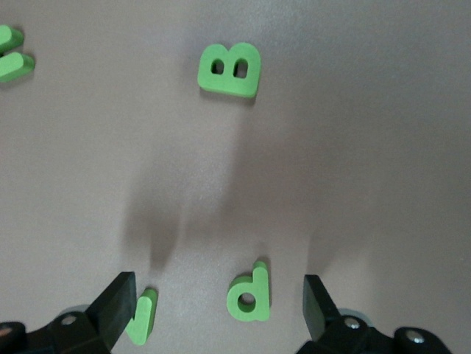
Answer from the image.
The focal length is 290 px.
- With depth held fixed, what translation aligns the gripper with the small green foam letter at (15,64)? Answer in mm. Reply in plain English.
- Needs 109 mm to the left and 125 mm up to point at the small green foam letter at (15,64).
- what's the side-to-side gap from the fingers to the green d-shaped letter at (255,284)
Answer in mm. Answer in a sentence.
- It's 20 mm to the right.
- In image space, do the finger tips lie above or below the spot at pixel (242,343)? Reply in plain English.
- In the photo, the finger tips are above the spot at pixel (242,343).
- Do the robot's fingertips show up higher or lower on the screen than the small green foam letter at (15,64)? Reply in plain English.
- The robot's fingertips are lower in the photo.
